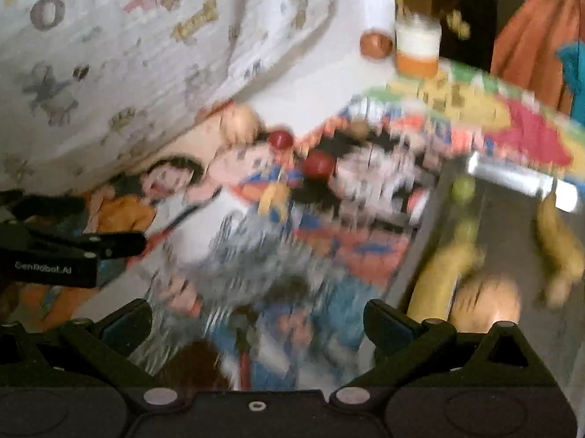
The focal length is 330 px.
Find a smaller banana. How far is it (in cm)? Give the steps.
Position in the image: (276, 194)
Edge pixels: (261, 196), (288, 204)
Size in the image = √((288 - 261)² + (204 - 196)²) = 28 px
True size ≈ 3.0 cm
Distance from the camera = focal length × true size / size in the image = 330 × 3.0 / 28 = 35.4 cm
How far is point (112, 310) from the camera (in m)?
0.273
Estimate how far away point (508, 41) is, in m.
0.515
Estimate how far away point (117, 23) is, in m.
0.274
